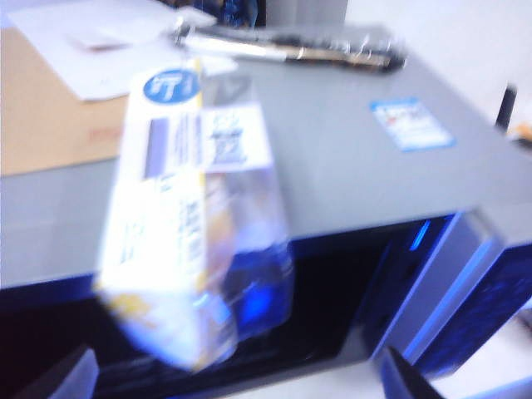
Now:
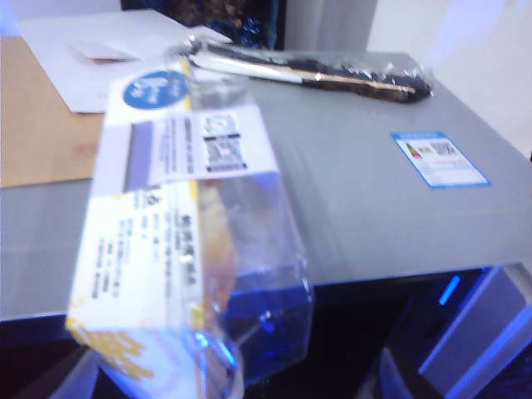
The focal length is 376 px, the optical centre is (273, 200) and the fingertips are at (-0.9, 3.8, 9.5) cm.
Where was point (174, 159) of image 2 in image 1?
[186, 151]
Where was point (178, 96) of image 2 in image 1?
[191, 92]
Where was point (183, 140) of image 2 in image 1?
[194, 134]
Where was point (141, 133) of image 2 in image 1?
[159, 128]
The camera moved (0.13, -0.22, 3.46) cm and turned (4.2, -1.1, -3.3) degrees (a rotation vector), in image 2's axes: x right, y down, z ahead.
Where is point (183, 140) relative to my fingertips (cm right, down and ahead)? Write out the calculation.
Match in image 1: (194, 134)
Lens distortion: small
Without the rotation = (194, 134) rotated by (-4.2, 1.1, 3.3) degrees = (205, 158)
Parallax in x = 205 − 183 = 22 px
Pixels from centre = 205 − 273 = -68 px
Depth = (focal length × move right − pixels from centre × move ahead) / parallax = (376 × 0.13 − (-68) × 3.46) / 22 = (48.88 − (-235.28)) / 22 = 284.16 / 22 = 12.9 cm
Right of the camera = (x − centre x) × depth / focal length = (183 − 273) × 12.9 / 376 = -3.1 cm
Down from the camera = (y − centre y) × depth / focal length = (140 − 200) × 12.9 / 376 = -2.1 cm
From the fingertips = (right, down, depth) − fingertips = (-3.1, -2.1, 12.9) − (-0.9, 3.8, 9.5) = (-2.2, -5.9, 3.4) cm
Between the fingers? no
